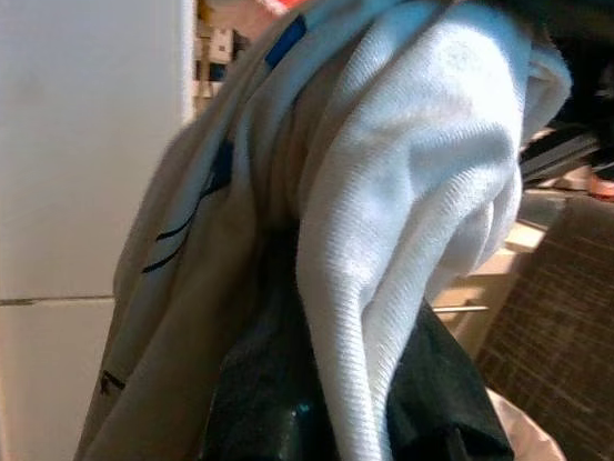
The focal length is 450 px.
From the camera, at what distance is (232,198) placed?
0.287 feet

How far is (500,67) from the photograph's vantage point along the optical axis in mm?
77

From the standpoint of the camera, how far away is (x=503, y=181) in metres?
0.074

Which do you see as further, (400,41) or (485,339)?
(485,339)

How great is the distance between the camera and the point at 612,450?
0.558 metres

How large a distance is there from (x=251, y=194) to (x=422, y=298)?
0.125ft

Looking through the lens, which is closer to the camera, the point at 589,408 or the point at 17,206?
the point at 17,206

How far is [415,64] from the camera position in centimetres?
7.1

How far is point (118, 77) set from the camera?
0.293m

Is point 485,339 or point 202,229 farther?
point 485,339

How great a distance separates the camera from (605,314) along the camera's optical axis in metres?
0.635

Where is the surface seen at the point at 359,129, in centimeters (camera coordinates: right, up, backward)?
(0.7, 1.5, -6.5)

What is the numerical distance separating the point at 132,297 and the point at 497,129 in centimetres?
7.8

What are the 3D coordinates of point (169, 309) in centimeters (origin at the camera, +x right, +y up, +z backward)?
(-2.7, -1.6, -8.9)

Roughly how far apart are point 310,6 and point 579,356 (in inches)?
27.49

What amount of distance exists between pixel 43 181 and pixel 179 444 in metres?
0.275

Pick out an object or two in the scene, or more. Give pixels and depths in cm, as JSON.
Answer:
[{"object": "bunched cloth", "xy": [423, 152], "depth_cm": 6.5}]

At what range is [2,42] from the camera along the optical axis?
265 millimetres
